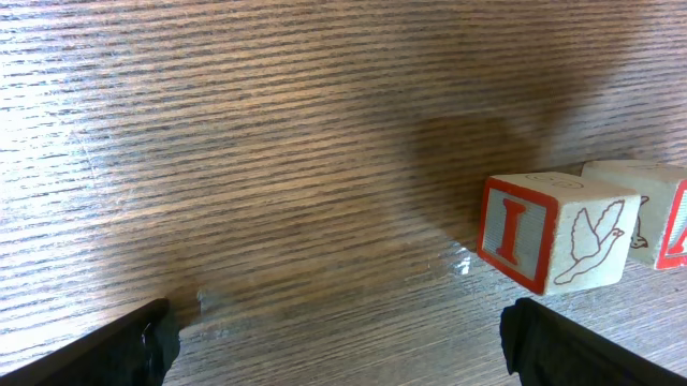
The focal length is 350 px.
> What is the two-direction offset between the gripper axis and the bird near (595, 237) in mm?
Right 71 millimetres; up 19 millimetres
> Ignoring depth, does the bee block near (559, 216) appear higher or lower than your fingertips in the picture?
Higher
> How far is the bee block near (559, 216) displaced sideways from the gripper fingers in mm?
Right 57 millimetres
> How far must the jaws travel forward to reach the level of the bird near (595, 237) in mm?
11 millimetres
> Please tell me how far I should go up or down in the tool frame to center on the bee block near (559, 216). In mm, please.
Up 27 millimetres
